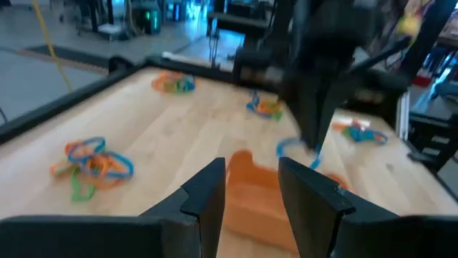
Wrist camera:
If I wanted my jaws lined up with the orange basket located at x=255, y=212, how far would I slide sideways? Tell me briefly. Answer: Best guess: 0.6 inches to the right.
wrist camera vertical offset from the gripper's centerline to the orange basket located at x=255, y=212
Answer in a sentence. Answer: Go 4.1 inches down.
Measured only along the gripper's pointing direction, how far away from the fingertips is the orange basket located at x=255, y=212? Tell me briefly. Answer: 3.8 inches.
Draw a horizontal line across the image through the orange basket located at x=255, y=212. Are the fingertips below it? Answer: No.
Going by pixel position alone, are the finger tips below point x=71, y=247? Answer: No.
